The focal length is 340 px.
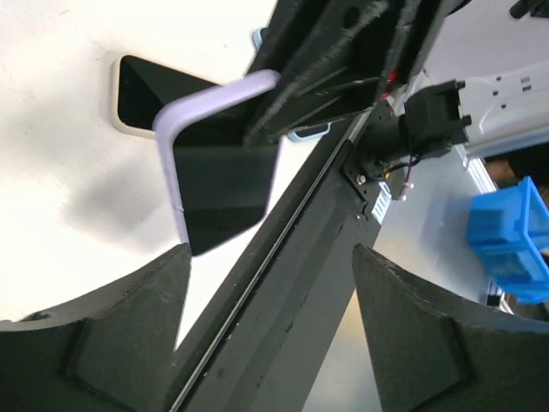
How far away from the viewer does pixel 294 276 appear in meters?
0.40

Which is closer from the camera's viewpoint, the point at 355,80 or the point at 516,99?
the point at 355,80

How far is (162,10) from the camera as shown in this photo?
1.159ft

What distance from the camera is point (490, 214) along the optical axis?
2.338 feet

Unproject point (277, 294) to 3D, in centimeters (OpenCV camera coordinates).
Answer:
(0.4, 9.9, 38.2)

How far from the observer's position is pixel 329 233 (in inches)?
17.83

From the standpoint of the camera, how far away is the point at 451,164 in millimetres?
738

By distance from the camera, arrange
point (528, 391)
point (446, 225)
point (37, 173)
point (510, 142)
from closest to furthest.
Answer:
1. point (528, 391)
2. point (37, 173)
3. point (446, 225)
4. point (510, 142)

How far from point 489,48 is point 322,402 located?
684 mm

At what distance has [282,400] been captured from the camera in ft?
1.18

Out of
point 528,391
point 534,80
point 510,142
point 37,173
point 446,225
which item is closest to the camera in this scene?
point 528,391

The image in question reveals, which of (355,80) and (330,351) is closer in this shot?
(355,80)

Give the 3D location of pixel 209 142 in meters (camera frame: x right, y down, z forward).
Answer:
(-0.033, -0.032, 0.173)

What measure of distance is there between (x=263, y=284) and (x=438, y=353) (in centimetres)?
31.0

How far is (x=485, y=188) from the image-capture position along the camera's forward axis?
2.763 ft

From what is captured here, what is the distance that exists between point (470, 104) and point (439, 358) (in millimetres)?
431

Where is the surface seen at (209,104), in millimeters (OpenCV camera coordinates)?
(-29, -45, 153)

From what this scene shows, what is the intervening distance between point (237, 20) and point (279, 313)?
13.80 inches

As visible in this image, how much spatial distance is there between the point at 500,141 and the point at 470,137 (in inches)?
15.16

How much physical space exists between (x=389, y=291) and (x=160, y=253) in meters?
0.25

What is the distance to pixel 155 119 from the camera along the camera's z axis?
1.041 feet

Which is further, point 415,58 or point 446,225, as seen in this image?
point 446,225

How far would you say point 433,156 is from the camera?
1.534ft
